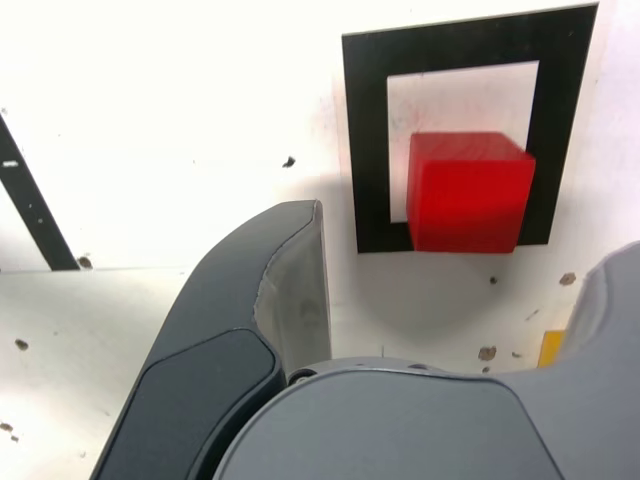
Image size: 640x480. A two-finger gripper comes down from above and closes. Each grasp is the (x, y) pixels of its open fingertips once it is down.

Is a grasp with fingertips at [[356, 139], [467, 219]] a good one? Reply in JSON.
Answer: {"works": false, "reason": "finger_hits_object"}

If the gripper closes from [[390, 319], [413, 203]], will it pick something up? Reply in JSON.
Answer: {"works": false, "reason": "finger_hits_object"}

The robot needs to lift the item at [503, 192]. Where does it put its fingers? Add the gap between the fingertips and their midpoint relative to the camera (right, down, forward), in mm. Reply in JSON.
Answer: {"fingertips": [[451, 261], [458, 84]], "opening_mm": 84, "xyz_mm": [62, -26, 175]}

